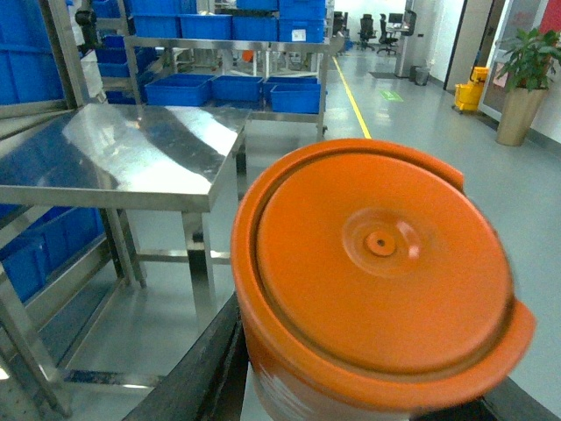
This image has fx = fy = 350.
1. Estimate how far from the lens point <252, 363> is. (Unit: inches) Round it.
3 in.
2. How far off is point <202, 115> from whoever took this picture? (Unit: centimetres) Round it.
107 cm.
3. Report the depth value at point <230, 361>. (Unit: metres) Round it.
0.07 m.
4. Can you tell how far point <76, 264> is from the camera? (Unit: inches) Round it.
48 in.
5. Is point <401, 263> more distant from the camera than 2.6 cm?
Yes.
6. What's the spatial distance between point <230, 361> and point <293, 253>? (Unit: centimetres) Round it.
3 cm.
